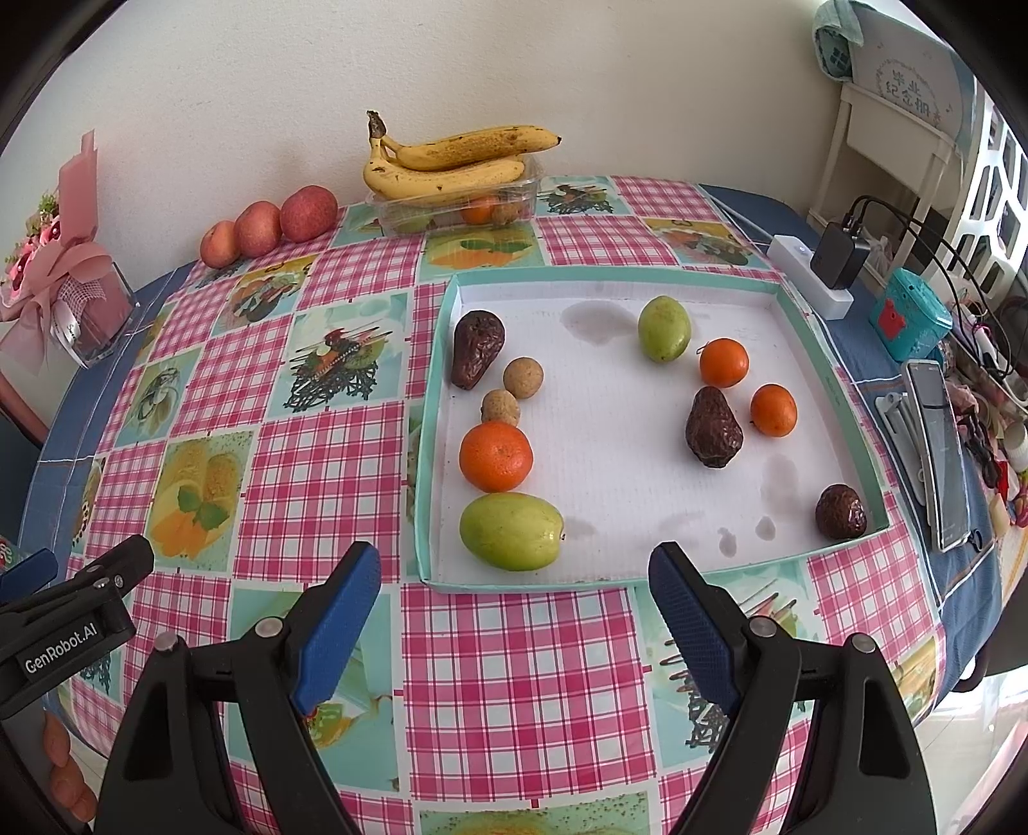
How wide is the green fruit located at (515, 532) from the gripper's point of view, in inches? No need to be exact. About 2 in, judging by the image.
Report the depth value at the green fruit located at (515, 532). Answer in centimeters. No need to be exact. It's roughly 18 cm from the lens.
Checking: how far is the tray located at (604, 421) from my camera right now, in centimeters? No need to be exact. Roughly 24 cm.
